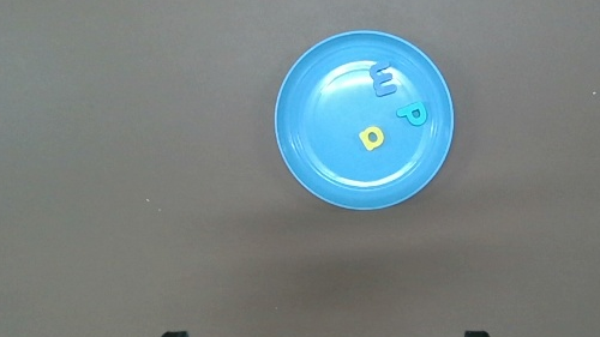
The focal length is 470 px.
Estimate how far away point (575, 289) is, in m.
0.564
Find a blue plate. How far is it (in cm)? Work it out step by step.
Pixel: (363, 118)
Edges: (275, 120), (453, 120)
Span in pixels = 453 - 275 = 178 px
Physical span: about 19.6 cm
Depth = focal length * physical span / span in pixels = 470 * 19.6 / 178 = 51.8 cm
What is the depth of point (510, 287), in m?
0.564
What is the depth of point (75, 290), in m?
0.569
